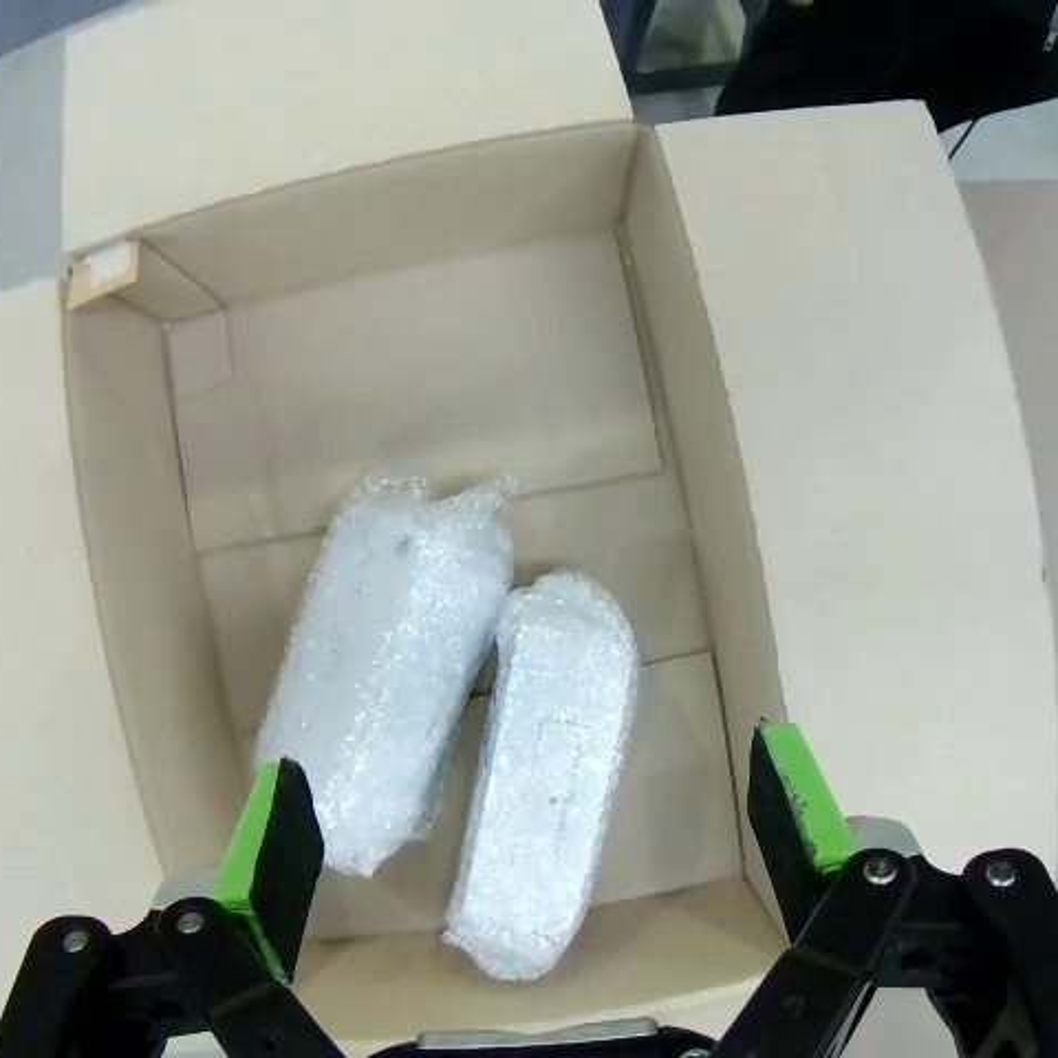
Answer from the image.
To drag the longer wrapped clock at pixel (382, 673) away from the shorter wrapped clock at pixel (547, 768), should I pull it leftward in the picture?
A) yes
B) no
A)
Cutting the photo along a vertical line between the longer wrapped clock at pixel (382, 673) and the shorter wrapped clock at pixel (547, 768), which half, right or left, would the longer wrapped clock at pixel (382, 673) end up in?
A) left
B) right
A)
